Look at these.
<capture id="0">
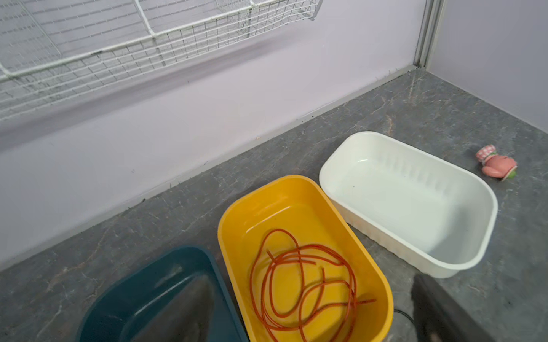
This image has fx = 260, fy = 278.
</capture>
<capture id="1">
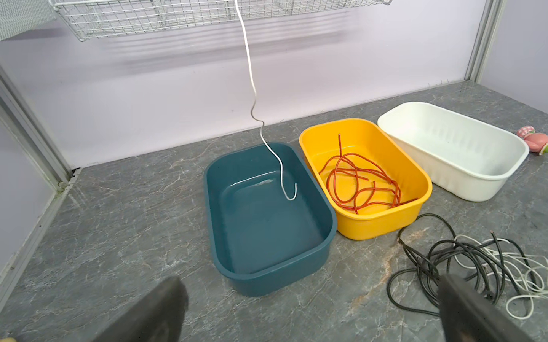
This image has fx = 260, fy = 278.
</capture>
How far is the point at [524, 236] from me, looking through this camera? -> 13.8 in
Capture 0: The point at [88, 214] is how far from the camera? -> 21.7 in
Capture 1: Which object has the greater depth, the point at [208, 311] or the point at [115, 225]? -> the point at [115, 225]
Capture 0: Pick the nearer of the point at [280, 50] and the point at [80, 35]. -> the point at [80, 35]
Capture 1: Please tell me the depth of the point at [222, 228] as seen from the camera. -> 16.9 in
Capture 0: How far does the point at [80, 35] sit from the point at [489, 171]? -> 26.3 in
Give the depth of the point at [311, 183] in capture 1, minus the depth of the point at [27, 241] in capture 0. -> -5.1 in
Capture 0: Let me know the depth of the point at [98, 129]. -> 18.5 in
